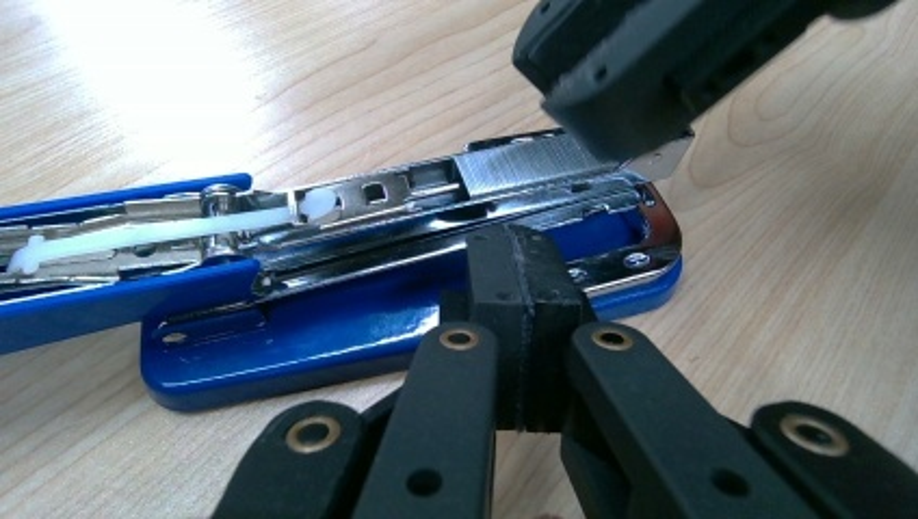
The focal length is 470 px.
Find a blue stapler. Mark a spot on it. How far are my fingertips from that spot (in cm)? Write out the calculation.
Where the fingertips would meet: pixel (499, 290), depth ~ 11.4 cm
Blue stapler: pixel (278, 286), depth ~ 10.0 cm
Forward = object depth - fingertip depth = 10.0 - 11.4 = -1.4 cm
Right of the fingertips ~ -4.8 cm
Down from the fingertips ~ -0.2 cm
Total distance = sqrt(forward**2 + right**2 + down**2) = sqrt((-1.4)**2 + (-4.8)**2 + (-0.2)**2) = 5.0 cm
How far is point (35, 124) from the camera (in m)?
0.150
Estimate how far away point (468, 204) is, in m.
0.098
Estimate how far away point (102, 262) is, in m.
0.087
